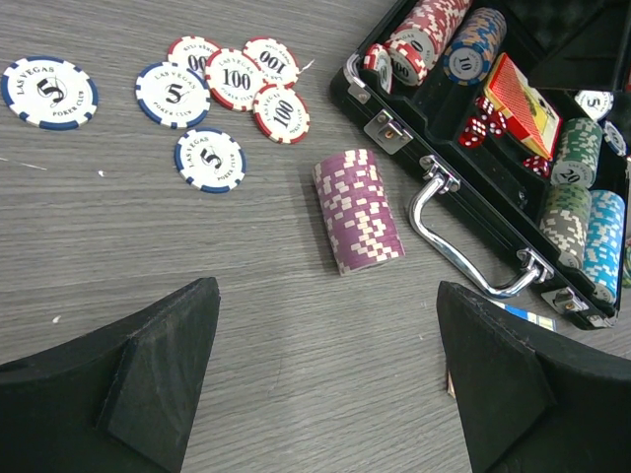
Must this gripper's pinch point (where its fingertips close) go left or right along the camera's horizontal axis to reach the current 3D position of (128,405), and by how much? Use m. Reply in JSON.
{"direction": "left", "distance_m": 0.041}

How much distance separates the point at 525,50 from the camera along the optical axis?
0.391 metres

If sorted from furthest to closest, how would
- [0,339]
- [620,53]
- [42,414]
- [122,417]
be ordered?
[620,53] > [0,339] > [122,417] > [42,414]

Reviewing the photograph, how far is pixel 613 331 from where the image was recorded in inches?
15.25

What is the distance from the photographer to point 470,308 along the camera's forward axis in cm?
11.4

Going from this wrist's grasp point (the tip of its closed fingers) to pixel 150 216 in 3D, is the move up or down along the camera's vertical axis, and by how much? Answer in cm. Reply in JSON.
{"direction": "up", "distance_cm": 2.9}

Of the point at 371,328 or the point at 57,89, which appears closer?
the point at 57,89

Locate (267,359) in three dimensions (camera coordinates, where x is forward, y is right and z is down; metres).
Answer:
(0.224, -0.025, 0.064)

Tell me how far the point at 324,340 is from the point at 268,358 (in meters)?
0.035

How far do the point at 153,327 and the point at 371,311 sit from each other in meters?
0.182

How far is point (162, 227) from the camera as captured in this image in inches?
8.68

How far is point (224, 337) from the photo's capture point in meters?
0.218

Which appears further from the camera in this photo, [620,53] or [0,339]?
[620,53]

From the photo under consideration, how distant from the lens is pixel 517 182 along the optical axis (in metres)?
0.373

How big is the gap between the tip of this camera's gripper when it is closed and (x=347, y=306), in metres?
0.112

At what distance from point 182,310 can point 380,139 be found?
211 millimetres

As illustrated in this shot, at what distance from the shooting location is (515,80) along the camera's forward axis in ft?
1.267

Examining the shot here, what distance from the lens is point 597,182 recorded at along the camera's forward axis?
0.428m

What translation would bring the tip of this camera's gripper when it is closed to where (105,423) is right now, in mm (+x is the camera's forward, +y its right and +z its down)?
(-70, -42, 15)

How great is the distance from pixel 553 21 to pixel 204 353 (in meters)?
0.438

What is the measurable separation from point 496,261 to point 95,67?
11.98 inches

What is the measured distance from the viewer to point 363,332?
257 mm

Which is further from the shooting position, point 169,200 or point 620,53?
point 620,53

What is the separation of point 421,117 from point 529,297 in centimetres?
17.9

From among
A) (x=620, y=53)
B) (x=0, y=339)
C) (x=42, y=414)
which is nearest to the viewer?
(x=42, y=414)

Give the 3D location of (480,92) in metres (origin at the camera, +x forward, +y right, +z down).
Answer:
(0.358, 0.141, -0.124)

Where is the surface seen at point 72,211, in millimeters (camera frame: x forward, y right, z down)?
(203, -113, -12)
